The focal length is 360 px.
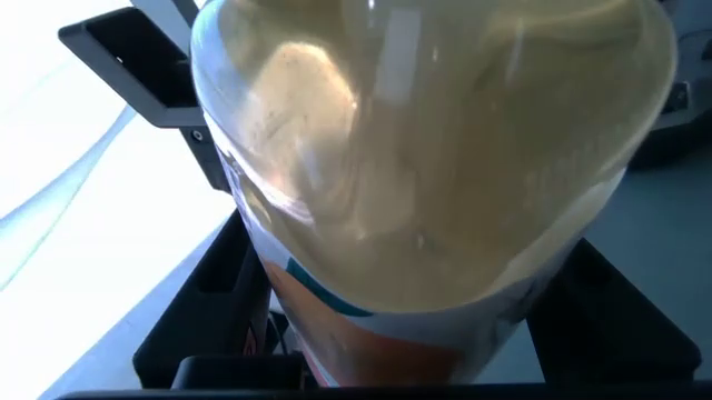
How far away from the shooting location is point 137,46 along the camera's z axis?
25.9 centimetres

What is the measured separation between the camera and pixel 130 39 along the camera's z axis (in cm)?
25.7

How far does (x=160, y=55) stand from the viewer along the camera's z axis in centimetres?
26.8

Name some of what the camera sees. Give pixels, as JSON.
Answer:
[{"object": "big bottle", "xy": [446, 200]}]

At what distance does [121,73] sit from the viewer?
251 millimetres
